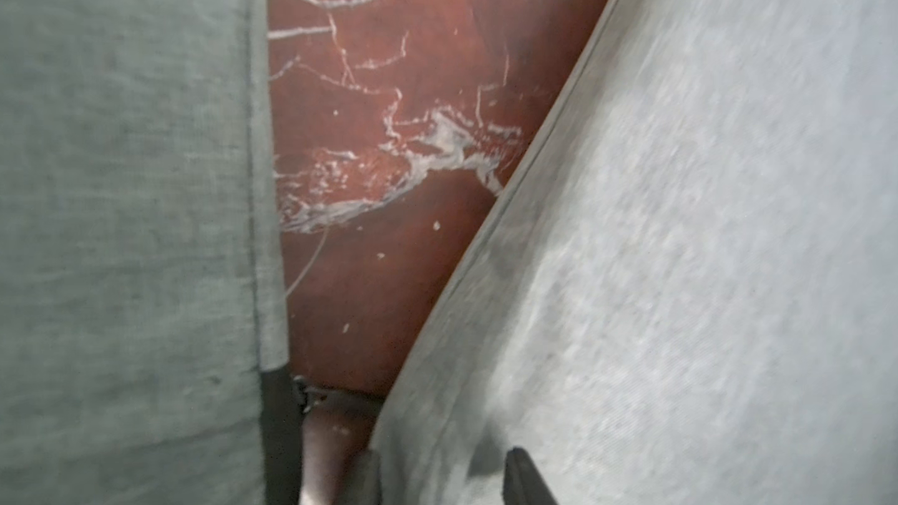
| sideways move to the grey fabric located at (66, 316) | 6 centimetres left |
